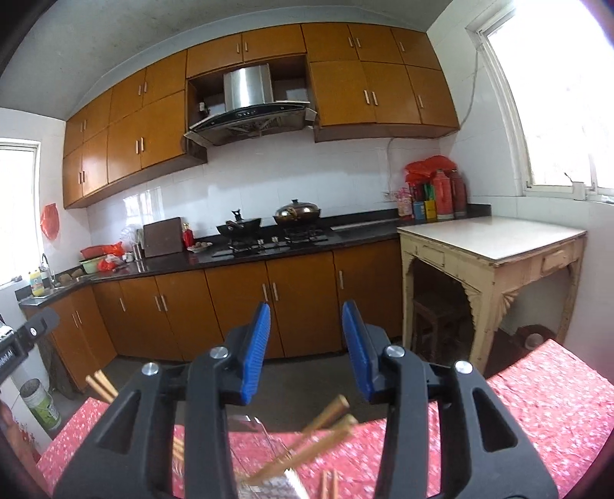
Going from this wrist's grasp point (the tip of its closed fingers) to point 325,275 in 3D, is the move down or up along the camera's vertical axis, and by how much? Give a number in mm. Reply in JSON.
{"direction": "down", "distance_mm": 99}

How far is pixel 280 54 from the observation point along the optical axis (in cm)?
119.9

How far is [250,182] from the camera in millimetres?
1707

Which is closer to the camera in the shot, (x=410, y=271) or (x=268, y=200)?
(x=410, y=271)

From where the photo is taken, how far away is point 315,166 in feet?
5.588

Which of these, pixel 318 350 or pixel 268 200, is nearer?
pixel 318 350

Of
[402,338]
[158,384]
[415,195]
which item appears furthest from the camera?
[415,195]

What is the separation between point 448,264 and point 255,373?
851mm

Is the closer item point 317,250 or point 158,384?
point 158,384

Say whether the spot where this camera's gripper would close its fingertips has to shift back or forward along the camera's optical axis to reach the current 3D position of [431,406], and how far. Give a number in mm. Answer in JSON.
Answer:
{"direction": "forward", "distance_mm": 177}

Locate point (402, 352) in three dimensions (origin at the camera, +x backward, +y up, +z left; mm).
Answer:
(-73, -36, -34)

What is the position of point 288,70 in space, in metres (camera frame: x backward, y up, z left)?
(-1.418, 1.373, 0.134)

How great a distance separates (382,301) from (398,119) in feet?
3.891

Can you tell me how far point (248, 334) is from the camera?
0.291 feet

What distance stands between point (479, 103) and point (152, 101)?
7.576 ft

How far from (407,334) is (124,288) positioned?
1.885 meters

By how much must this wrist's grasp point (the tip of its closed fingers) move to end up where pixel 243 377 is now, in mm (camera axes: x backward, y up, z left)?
(61, -6, 22)

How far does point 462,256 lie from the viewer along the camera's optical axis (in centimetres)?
64.3

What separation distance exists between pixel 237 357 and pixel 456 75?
2033mm

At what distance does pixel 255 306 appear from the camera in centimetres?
130.7

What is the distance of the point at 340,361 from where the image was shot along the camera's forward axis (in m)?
1.342

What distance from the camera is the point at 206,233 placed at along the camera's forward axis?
69.37 inches

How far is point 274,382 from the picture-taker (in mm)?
1218

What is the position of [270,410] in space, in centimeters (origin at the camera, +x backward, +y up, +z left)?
(-99.1, -81.0, 18.2)

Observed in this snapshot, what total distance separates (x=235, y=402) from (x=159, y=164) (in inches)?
68.87

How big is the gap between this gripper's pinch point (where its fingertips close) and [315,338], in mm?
1332

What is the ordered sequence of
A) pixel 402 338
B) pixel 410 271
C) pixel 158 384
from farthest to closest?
pixel 402 338
pixel 410 271
pixel 158 384
